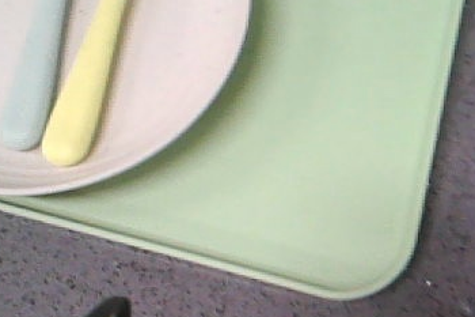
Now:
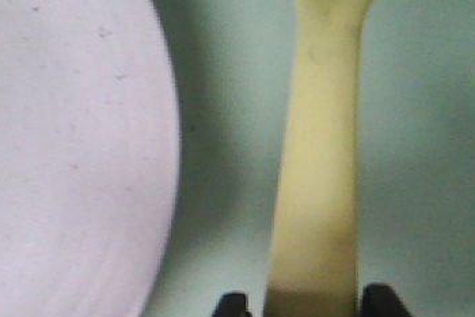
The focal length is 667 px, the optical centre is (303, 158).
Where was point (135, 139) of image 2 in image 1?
[220, 39]
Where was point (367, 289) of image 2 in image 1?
on the gripper
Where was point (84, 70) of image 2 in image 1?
[202, 7]
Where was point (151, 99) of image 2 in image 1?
[236, 14]
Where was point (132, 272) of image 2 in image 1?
[202, 93]
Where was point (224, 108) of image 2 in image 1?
[272, 43]
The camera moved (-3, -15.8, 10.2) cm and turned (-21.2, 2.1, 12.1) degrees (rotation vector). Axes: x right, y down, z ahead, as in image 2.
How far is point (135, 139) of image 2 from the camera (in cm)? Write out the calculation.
Same point in image 1: (220, 39)
Lens distortion: small
Corrected for the turn = (220, 39) rotated by (21.2, -2.1, -12.1) degrees = (125, -220)
Disparity in y = -220 − 139 = -359 px
Pixels from centre = -220 − 158 = -378 px
Depth = (focal length × move down − pixels from centre × move ahead) / disparity = (667 × (-15.8) − (-378) × 10.2) / (-359) = (-10538.6 − (-3855.6)) / (-359) = -6683 / (-359) = 18.6 cm
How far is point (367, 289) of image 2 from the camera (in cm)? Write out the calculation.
Same point in image 1: it moves with the camera, so can't triangulate
Estimated depth ≈ 10.8 cm
